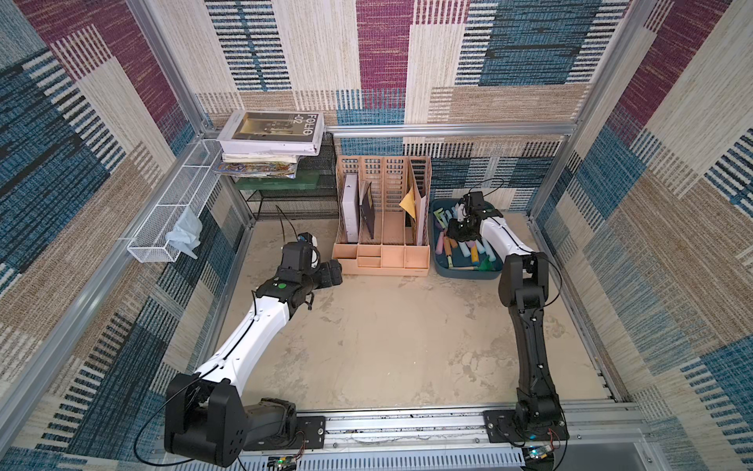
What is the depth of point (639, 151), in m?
0.756
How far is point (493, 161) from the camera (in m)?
1.096
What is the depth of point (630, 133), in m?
0.781
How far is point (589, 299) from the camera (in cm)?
96.0
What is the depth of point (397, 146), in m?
1.041
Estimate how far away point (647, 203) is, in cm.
73.8
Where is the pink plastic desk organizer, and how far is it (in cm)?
(384, 206), 122.1 cm
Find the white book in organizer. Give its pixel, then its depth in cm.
(351, 201), 98.4 cm
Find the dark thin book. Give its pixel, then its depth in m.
(368, 206), 1.141 m
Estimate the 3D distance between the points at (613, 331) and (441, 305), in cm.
48.8
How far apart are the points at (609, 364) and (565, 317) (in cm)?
16.4
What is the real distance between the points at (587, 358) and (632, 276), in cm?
27.2
